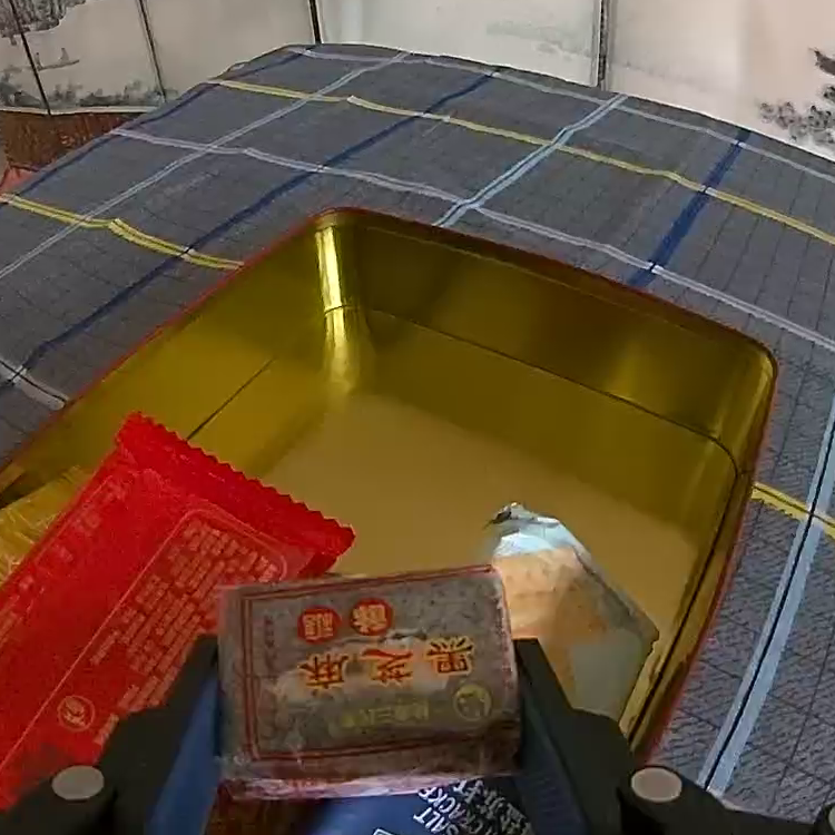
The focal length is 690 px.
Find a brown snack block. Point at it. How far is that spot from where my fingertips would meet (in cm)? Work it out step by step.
Where the fingertips would meet: at (370, 658), depth ~ 12.9 cm
Brown snack block: at (370, 667), depth ~ 10.4 cm
Forward = object depth - fingertip depth = 10.4 - 12.9 = -2.5 cm
Right of the fingertips ~ 0.0 cm
Down from the fingertips ~ -0.6 cm
Total distance = sqrt(forward**2 + right**2 + down**2) = sqrt((-2.5)**2 + 0.0**2 + (-0.6)**2) = 2.6 cm
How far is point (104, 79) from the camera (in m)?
1.407
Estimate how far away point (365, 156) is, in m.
0.395
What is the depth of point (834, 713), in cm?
15.4
